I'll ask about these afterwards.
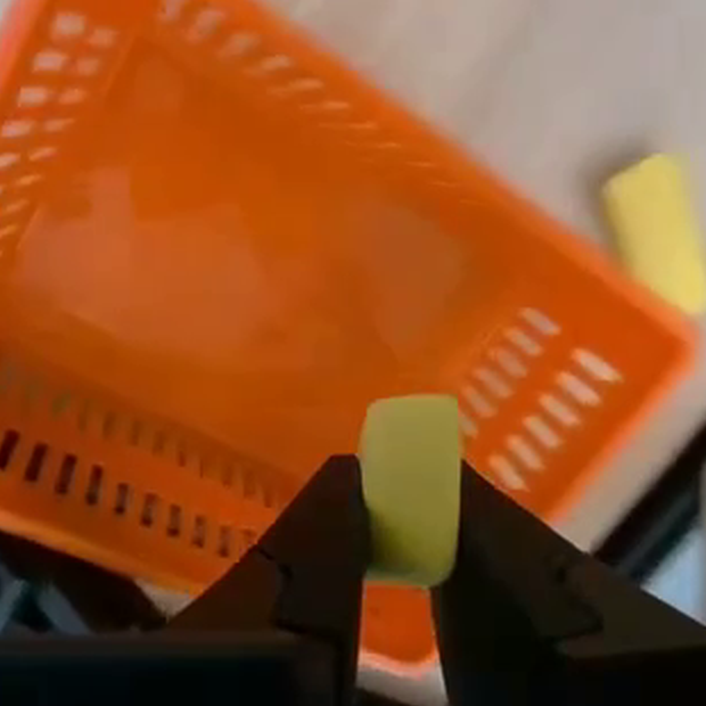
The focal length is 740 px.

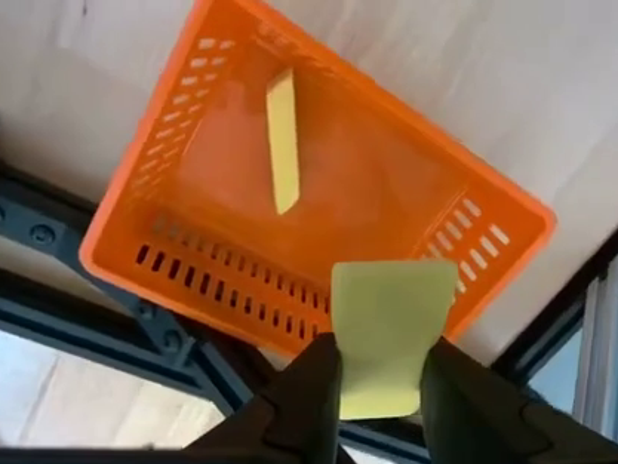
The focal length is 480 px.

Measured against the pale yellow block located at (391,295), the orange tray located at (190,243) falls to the left in the image.
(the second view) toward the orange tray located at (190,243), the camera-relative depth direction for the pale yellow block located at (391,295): farther
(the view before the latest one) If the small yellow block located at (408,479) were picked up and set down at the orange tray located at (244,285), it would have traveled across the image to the left.
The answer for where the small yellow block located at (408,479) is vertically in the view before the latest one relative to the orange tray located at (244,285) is down.
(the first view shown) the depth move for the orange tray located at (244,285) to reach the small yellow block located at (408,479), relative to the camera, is closer
